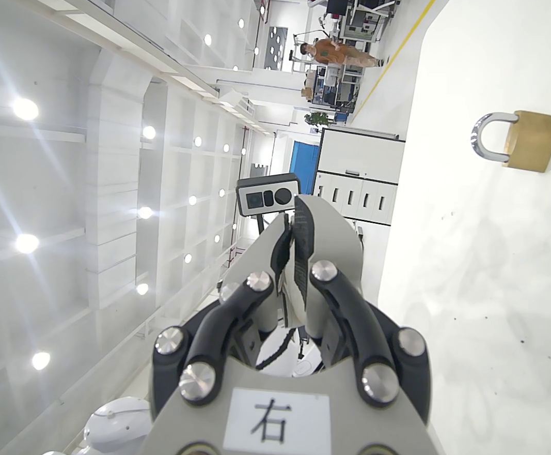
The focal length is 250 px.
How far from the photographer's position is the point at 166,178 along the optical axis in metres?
4.189

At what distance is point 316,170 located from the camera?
203.6 cm

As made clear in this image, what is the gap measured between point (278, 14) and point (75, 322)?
7187 millimetres

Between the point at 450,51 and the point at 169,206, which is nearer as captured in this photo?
the point at 450,51

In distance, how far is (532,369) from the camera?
6.41 inches

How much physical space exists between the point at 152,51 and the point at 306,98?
114.54 inches

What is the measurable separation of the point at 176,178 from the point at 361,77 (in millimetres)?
4151

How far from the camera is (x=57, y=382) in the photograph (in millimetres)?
3046

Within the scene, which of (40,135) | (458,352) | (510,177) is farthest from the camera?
(40,135)

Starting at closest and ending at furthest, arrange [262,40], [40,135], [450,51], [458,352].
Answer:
1. [458,352]
2. [450,51]
3. [40,135]
4. [262,40]

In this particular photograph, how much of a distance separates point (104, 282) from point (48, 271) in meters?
0.758

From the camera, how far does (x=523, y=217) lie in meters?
0.189

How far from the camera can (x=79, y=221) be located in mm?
3064

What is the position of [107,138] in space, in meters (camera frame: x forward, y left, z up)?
(3.062, 2.169, 1.157)

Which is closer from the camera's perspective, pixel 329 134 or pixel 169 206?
pixel 329 134

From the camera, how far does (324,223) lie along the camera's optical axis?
0.104 metres

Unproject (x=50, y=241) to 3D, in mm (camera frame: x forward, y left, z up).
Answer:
(2766, 2607, -161)

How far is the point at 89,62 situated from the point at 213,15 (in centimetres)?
282.5

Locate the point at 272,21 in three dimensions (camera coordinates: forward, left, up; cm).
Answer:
(540.2, 6.8, 490.4)

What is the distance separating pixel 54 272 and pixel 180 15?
406.1cm

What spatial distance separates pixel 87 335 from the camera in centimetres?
337.3

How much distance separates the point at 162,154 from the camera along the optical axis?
395.7 cm

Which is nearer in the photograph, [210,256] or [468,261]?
[468,261]
